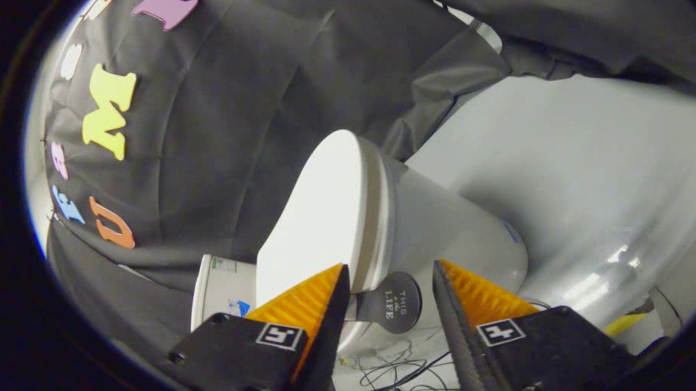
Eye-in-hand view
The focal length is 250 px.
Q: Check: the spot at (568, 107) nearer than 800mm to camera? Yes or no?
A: yes
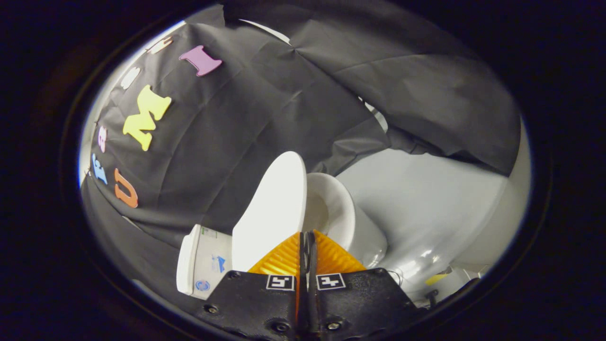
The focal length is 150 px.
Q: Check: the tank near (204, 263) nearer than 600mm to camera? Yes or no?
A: yes
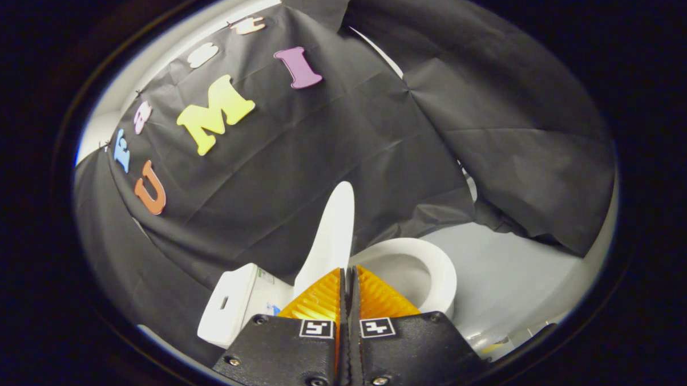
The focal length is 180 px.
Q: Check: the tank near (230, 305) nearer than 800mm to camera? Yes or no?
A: yes
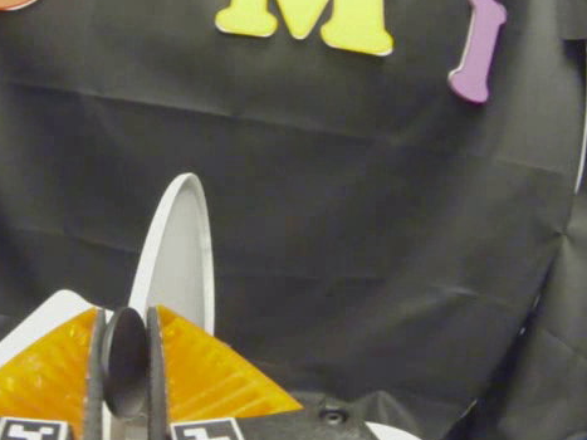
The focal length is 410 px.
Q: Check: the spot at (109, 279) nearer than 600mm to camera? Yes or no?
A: no
